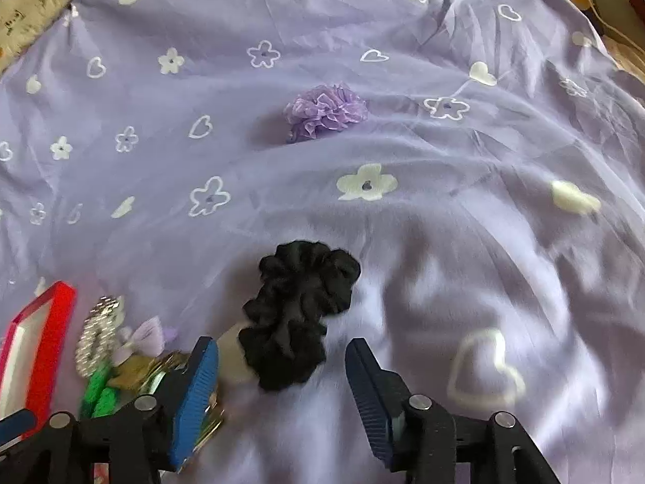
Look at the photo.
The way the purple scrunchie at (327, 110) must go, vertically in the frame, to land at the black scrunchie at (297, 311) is down.
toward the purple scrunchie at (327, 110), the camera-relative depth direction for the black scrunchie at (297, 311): farther
